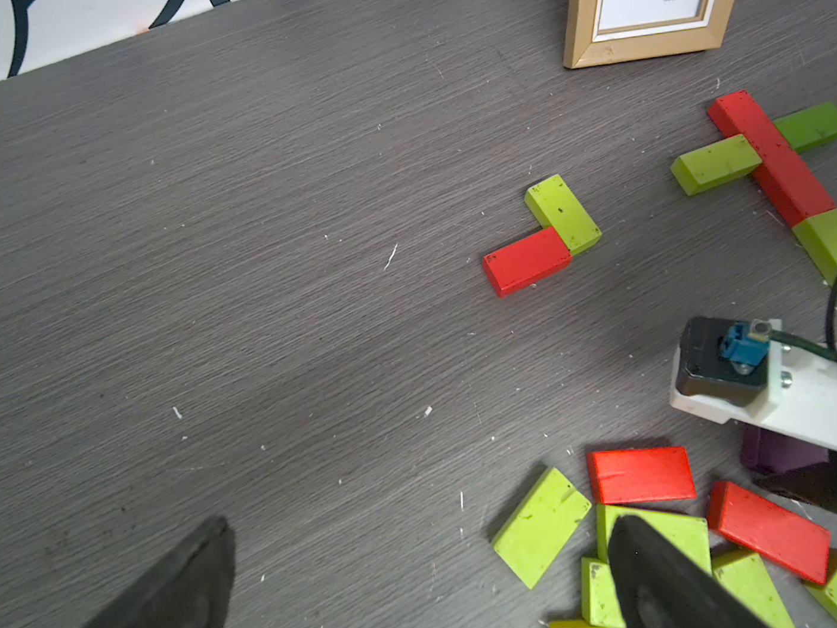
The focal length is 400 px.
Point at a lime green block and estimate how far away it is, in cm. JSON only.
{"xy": [530, 542], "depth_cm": 23.5}
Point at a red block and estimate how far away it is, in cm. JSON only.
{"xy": [756, 525], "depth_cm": 23.5}
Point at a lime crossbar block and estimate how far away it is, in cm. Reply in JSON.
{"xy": [685, 529], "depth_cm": 23.5}
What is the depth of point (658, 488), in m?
0.24
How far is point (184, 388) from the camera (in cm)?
28.8
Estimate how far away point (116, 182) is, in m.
0.35
